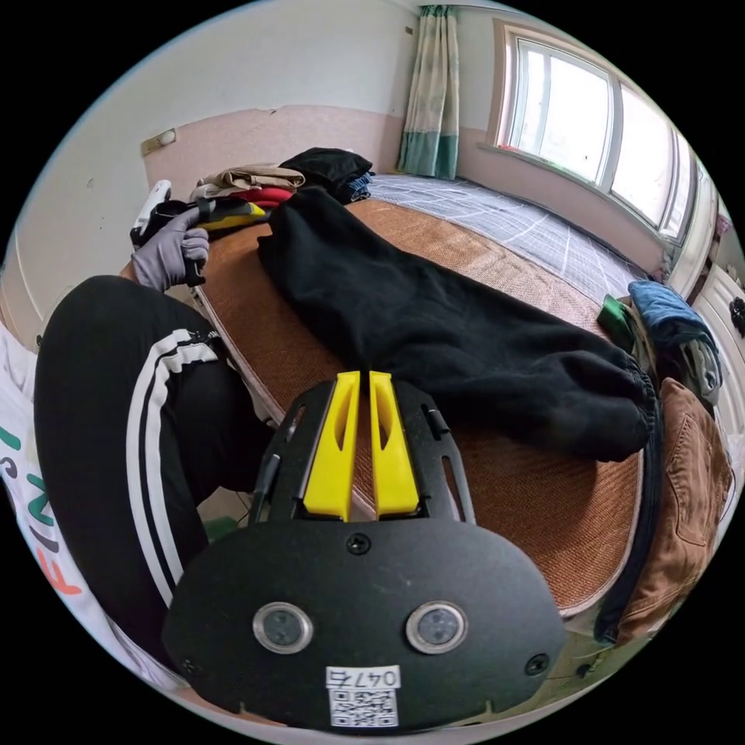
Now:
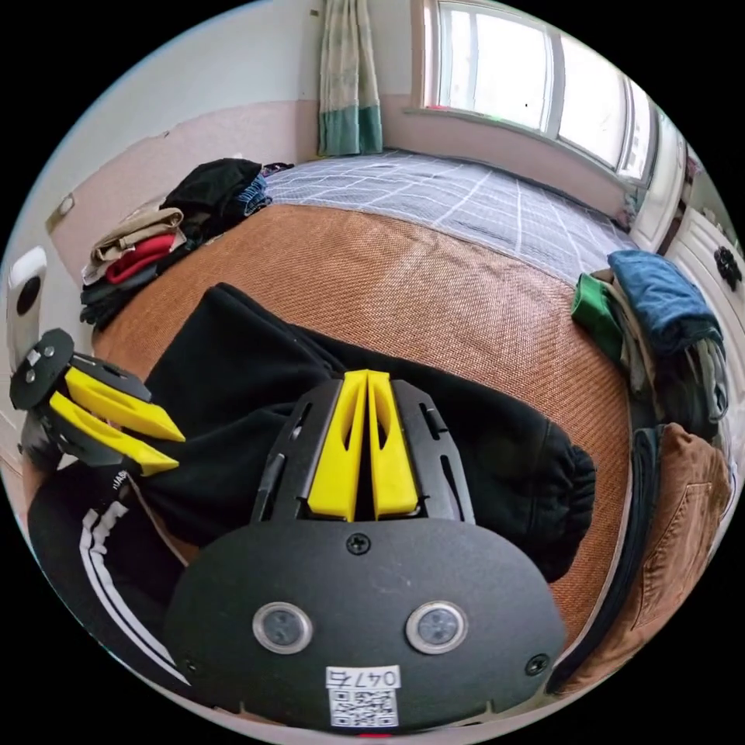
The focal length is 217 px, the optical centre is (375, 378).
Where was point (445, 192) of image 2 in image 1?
[509, 223]
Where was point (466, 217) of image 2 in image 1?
[524, 244]
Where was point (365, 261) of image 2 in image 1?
[457, 251]
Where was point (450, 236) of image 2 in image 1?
[514, 253]
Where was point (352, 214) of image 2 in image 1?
[442, 221]
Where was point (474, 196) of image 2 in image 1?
[531, 232]
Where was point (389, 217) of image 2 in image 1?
[470, 230]
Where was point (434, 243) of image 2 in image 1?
[502, 254]
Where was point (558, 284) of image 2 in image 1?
[589, 301]
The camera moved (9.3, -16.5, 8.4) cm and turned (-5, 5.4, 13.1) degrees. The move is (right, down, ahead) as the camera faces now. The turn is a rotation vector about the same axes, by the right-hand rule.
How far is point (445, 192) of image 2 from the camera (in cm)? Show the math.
Match in image 1: (509, 223)
Lens distortion: too large to triangulate
Depth by eye ≈ 58.2 cm
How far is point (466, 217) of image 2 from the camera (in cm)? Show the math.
Match in image 1: (524, 244)
Lens distortion: too large to triangulate
Depth by eye ≈ 46.4 cm
